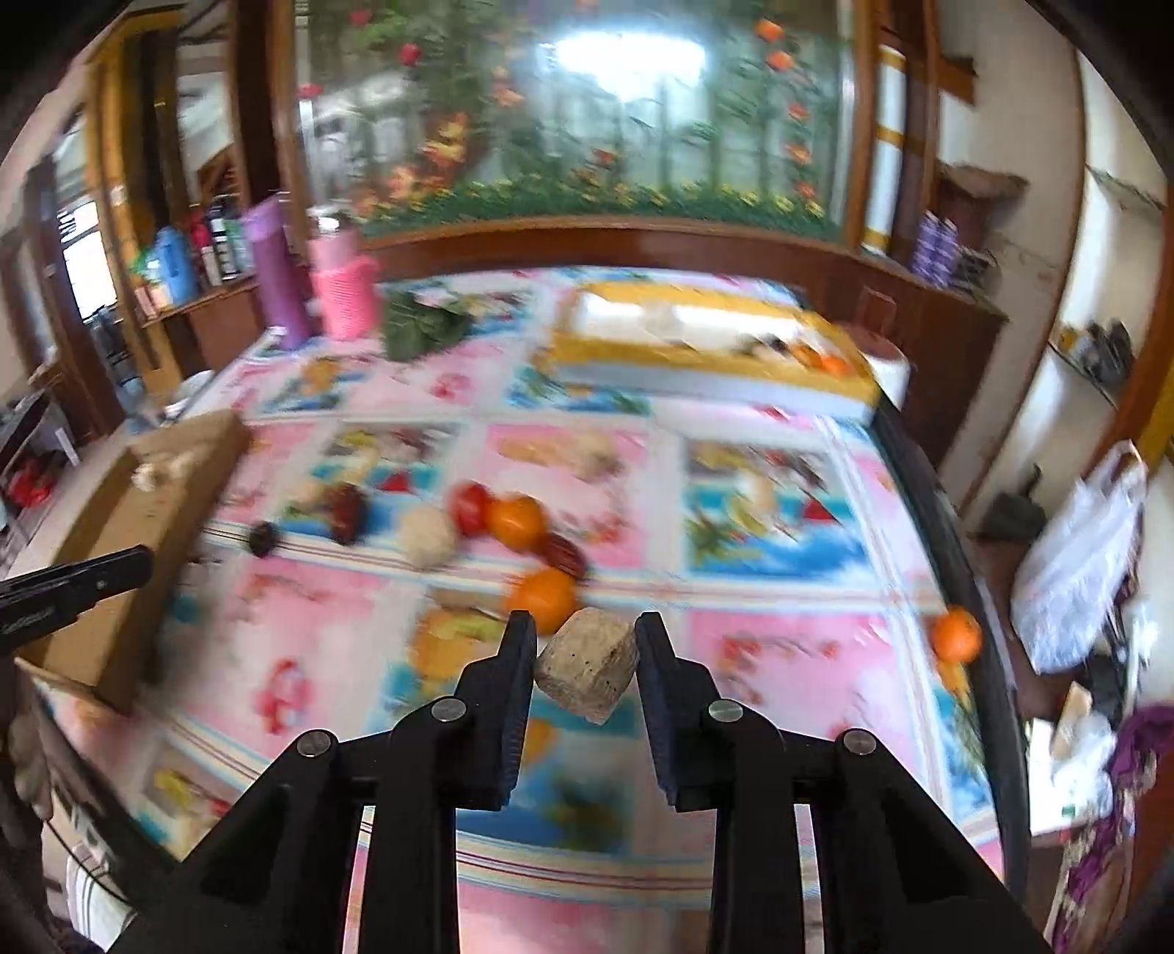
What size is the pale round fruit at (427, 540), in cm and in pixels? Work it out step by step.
Actual size ≈ 3.7 cm
Edges: (410, 508), (442, 566)
Size in pixels = √((442 − 410)² + (566 − 508)²) = 66 px
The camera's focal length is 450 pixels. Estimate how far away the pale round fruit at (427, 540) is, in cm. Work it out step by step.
Depth = focal length × actual size / size in pixels = 450 × 3.7 / 66 = 25.2 cm
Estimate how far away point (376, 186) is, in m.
1.092
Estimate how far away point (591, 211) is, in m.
1.138
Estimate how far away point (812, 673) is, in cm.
19.8
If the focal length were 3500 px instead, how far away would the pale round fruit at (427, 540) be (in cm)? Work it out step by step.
Depth = focal length × actual size / size in pixels = 3500 × 3.7 / 66 = 196.2 cm
